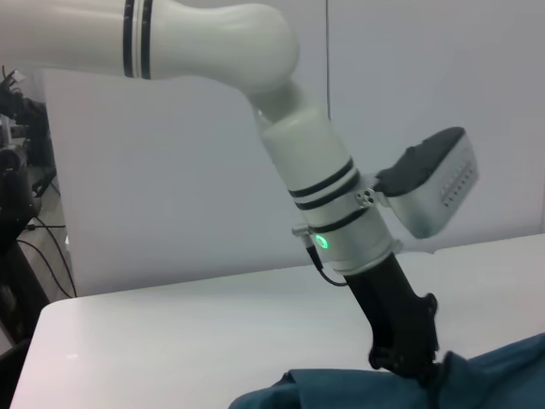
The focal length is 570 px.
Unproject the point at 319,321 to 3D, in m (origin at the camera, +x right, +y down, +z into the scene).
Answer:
(0.057, 0.141, 0.687)

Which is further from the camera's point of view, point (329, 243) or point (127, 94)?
point (127, 94)

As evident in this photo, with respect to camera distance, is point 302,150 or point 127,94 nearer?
point 302,150

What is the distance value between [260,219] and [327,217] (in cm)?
37.3

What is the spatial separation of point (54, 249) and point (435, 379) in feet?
3.930

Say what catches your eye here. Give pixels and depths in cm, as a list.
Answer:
- raised shirt (507, 388): 53.2 cm

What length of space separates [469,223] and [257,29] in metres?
0.602

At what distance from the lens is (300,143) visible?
449 mm

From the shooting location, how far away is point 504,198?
89.0 cm

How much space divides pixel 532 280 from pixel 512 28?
1.146 feet

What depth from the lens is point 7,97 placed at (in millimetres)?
1223

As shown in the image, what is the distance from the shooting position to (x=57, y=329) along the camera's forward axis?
71.4cm

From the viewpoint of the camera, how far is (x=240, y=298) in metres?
0.764

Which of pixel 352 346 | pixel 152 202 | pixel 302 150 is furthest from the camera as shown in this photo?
pixel 152 202

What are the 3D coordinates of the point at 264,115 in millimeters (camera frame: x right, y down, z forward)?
(-6, -71, 453)

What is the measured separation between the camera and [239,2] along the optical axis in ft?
2.376

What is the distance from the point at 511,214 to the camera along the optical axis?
0.903 m

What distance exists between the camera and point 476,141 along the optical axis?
2.784 feet
